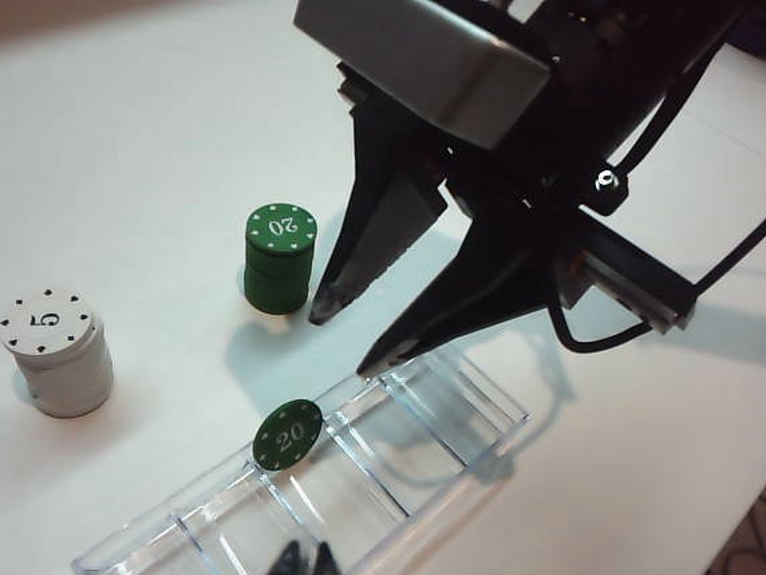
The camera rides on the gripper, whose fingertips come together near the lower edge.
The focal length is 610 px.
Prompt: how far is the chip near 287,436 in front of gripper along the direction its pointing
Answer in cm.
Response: 16cm

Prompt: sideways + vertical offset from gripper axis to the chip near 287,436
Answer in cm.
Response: left 3cm, down 10cm

